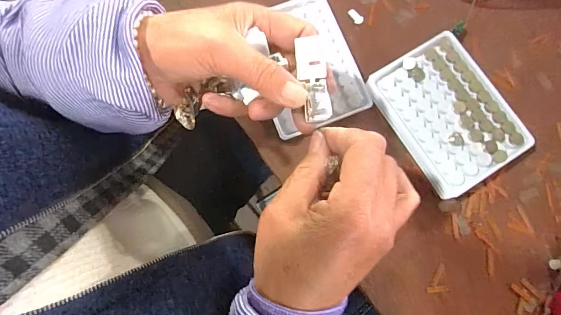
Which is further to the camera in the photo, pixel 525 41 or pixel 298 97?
pixel 525 41

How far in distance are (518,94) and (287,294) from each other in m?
0.31

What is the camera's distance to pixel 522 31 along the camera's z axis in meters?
0.37

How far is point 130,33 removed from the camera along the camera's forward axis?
0.23 metres

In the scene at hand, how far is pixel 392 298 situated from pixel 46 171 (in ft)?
0.94

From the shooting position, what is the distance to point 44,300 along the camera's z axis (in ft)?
0.68

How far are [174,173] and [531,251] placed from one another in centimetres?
39.5

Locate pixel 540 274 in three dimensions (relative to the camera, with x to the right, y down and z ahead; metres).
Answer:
(0.231, 0.104, 0.320)

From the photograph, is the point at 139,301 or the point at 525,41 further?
the point at 525,41

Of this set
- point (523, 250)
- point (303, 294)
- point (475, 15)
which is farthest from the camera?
point (475, 15)

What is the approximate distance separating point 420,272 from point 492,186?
106 millimetres

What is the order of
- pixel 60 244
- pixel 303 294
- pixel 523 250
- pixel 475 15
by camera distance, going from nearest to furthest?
pixel 303 294, pixel 60 244, pixel 523 250, pixel 475 15

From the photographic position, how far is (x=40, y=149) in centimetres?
22.5

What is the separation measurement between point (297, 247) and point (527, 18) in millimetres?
361

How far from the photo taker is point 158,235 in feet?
1.10

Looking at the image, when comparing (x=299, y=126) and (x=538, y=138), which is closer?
(x=299, y=126)

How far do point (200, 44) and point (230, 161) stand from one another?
0.27 meters

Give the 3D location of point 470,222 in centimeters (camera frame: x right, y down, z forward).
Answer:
(17.4, 5.9, 32.9)

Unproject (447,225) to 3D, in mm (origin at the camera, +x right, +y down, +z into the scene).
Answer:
(153, 62, 329)

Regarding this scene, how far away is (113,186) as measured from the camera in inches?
11.68

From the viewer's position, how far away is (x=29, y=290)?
0.666 ft

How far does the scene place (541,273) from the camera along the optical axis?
32.1 cm

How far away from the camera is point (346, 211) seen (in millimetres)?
189
